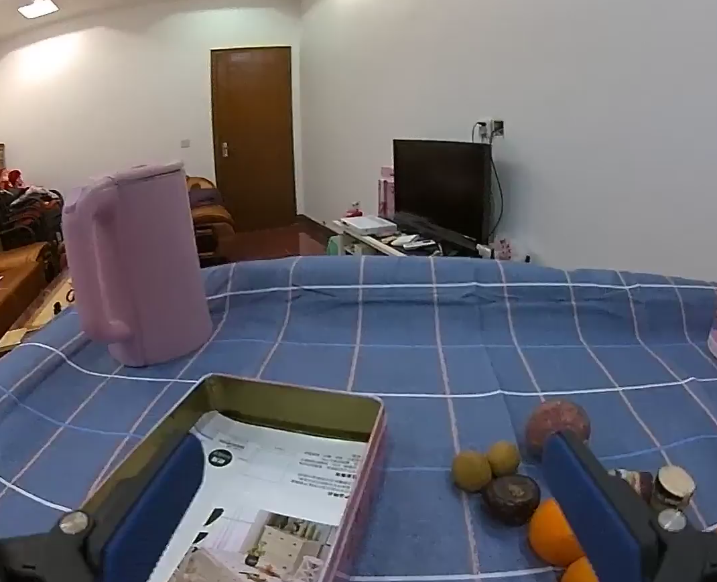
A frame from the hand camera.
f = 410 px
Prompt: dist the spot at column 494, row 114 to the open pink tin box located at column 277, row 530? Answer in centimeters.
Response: ~185.1 centimeters.

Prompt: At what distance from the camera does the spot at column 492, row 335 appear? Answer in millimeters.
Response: ~452 millimeters.

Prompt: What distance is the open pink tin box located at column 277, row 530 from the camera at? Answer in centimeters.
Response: ~22.2 centimeters.

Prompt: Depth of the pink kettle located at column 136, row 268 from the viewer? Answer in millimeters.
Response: ~383 millimeters.

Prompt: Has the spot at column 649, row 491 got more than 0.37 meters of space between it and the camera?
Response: No.

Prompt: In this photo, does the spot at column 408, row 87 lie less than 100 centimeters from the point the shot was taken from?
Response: No.

